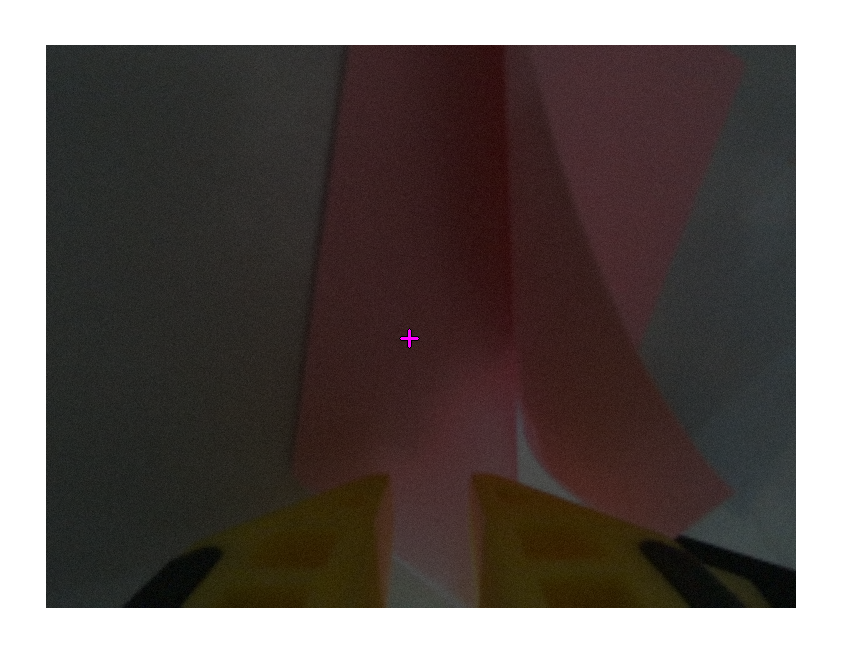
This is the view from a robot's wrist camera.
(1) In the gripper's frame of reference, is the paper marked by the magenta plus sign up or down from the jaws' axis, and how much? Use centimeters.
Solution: up: 2.9
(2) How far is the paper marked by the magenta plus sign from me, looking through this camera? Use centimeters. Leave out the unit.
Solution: 9.3
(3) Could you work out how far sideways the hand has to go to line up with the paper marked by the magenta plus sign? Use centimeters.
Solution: left: 0.4
